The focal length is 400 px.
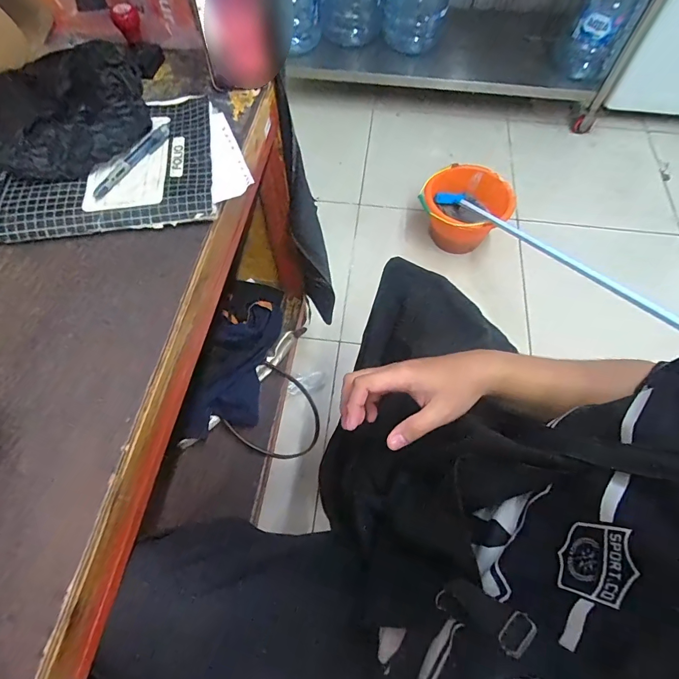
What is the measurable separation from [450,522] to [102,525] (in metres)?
0.287

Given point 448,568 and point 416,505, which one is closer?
point 448,568

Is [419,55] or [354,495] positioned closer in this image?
[354,495]

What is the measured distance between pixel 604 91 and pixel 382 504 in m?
1.837

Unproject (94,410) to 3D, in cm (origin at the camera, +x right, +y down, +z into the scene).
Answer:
(-22.8, 6.6, 37.4)

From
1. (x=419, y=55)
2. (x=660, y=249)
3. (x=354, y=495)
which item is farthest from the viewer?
(x=419, y=55)

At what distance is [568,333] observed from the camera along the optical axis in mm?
1207

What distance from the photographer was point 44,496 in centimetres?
34.2

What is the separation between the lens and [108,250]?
43.7cm

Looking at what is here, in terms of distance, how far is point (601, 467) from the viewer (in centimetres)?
26.6

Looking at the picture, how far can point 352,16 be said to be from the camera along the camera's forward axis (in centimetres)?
158.9

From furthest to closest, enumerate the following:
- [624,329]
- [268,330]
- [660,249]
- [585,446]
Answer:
[660,249]
[624,329]
[268,330]
[585,446]

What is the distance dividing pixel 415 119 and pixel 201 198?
167.8 centimetres

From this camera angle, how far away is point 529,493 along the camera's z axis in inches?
12.17

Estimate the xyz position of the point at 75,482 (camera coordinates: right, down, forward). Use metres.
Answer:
(-0.230, 0.124, 0.349)

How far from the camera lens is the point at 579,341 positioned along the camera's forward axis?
47.61 inches

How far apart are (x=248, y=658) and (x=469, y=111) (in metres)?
1.952

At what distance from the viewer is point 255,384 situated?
97.2 cm

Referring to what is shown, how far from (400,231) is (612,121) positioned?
1015mm

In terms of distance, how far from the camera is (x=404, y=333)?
0.580 meters

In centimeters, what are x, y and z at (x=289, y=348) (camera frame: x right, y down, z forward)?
(-12.8, 2.3, 102.5)

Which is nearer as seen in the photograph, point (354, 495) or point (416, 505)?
point (416, 505)

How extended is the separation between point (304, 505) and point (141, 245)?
776mm
